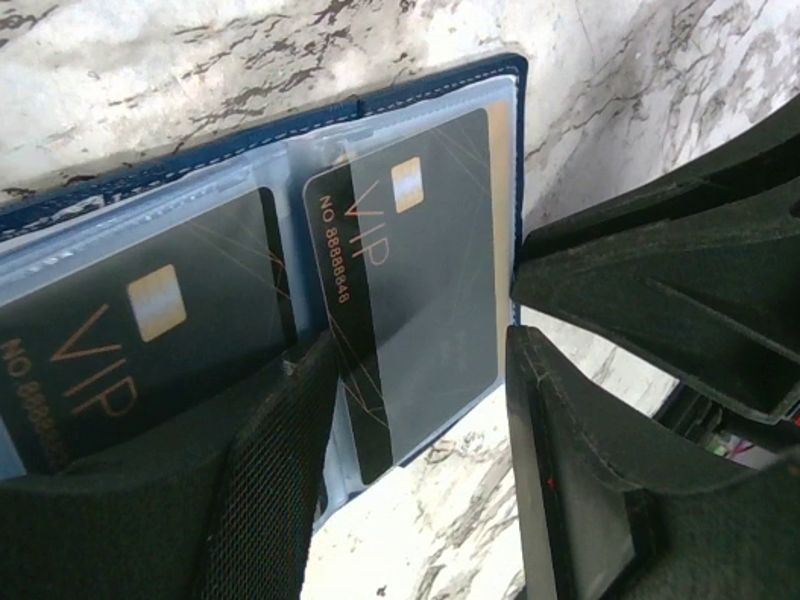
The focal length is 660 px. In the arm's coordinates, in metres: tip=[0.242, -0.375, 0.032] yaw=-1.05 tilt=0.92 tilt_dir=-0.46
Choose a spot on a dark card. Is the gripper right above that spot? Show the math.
Dark card: at (126, 341)
Where the gripper would land: (384, 322)
Offset right in the image: about -0.057 m
Offset up in the image: about 0.021 m (measured in the arm's xy plane; from this camera angle, the point appears below the landing spot)
Image right, in the arm's axes = (cos(yaw), sin(yaw)) = (cos(-1.05), sin(-1.05)) = (0.498, -0.867)
Image up, in the arm's axes = (-sin(yaw), cos(yaw)) = (0.867, 0.498)
Move = offset right * image right + offset up * image up = -0.057 * (0.498, -0.867) + 0.021 * (0.867, 0.498) = (-0.010, 0.060) m
New position = tip + move = (0.242, -0.375) + (-0.010, 0.060) = (0.232, -0.315) m
Length of the move = sqrt((-0.010)^2 + 0.060^2) = 0.061 m
Lined up (within 0.02 m)? 0.061 >= 0.02, so no
